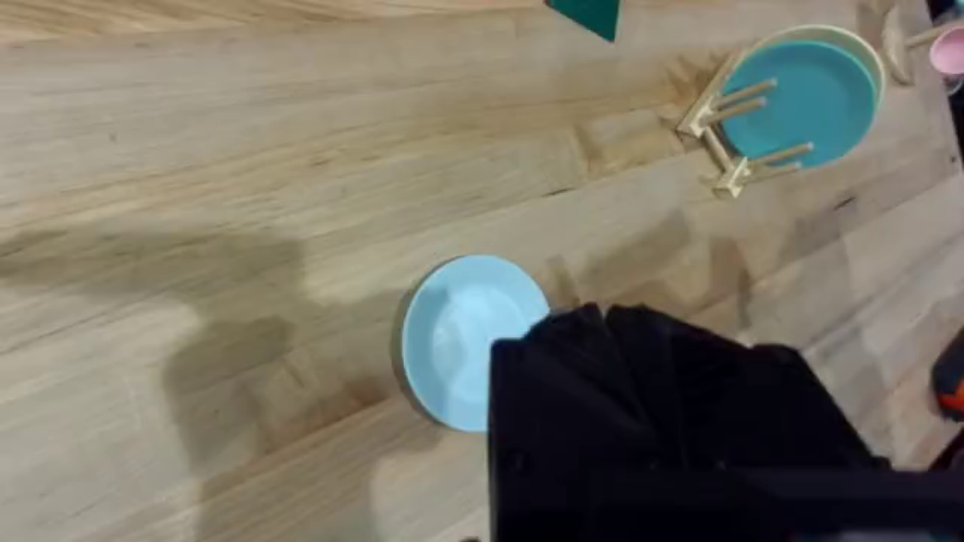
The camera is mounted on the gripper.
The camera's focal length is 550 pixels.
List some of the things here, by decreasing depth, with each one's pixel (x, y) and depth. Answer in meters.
- black and orange object: [948, 371], 0.704 m
- wooden mug holder: [898, 45], 0.701 m
- wooden mug holder: [711, 107], 0.482 m
- light blue plate: [824, 95], 0.437 m
- pale yellow plate: [845, 39], 0.422 m
- light blue plate: [452, 321], 0.354 m

